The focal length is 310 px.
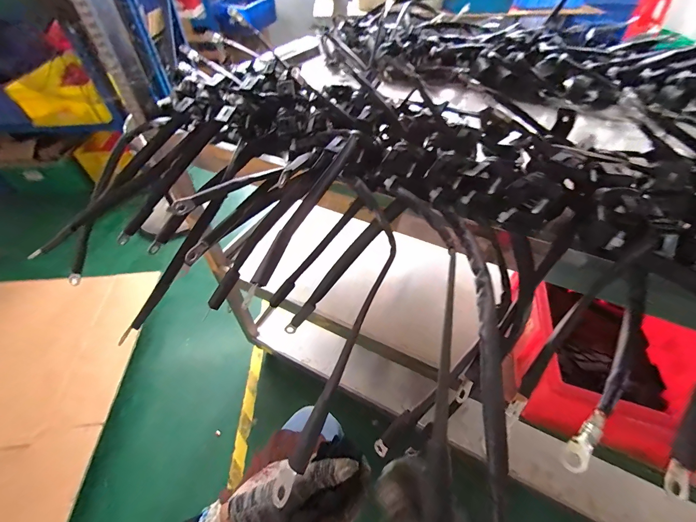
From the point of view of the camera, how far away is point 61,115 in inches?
61.85

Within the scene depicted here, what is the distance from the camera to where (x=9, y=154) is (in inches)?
63.00

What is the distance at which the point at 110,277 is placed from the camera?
1.355m

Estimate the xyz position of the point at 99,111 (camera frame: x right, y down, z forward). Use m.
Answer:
(-1.183, -0.713, 1.453)

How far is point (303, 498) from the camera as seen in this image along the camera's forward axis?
31.5 centimetres

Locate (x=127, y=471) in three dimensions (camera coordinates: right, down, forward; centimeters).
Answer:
(-69.8, 66.6, 96.6)

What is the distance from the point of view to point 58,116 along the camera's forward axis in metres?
1.570

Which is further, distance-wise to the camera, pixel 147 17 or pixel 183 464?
pixel 147 17

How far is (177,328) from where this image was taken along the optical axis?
1208 mm

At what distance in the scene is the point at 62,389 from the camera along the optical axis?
1.037 metres

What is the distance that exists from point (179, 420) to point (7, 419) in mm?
540

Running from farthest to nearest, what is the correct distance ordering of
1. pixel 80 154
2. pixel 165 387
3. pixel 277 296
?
pixel 80 154, pixel 165 387, pixel 277 296

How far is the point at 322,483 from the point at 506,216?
352mm

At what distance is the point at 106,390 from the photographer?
101.4 centimetres

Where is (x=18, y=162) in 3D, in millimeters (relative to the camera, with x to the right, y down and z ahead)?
(-1775, -531, 1645)

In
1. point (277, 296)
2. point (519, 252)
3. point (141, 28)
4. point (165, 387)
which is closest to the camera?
point (519, 252)

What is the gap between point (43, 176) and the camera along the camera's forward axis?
1782 mm

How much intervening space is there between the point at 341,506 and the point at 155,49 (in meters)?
2.903

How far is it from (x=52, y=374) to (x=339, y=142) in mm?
1374

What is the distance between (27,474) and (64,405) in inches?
7.32

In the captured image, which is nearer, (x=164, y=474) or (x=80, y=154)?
(x=164, y=474)

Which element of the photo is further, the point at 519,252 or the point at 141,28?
the point at 141,28

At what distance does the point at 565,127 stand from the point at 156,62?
269.4 centimetres
